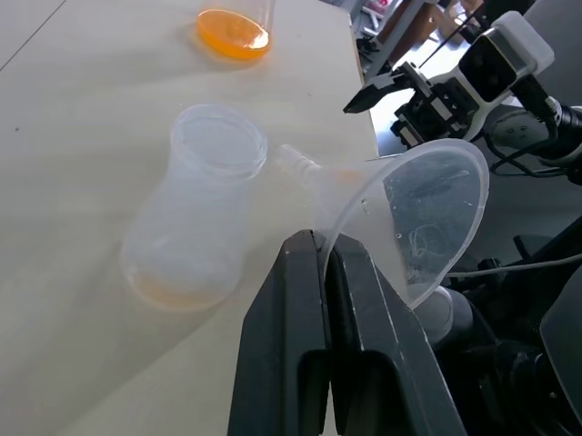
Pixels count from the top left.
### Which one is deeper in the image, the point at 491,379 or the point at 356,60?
the point at 356,60

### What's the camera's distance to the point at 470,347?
43.4 cm

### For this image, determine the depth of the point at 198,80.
38.2 cm

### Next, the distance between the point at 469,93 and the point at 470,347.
32.0 cm

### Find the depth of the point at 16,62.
30.2 cm

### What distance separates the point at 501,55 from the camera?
22.9 cm

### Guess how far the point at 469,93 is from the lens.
25.2 cm

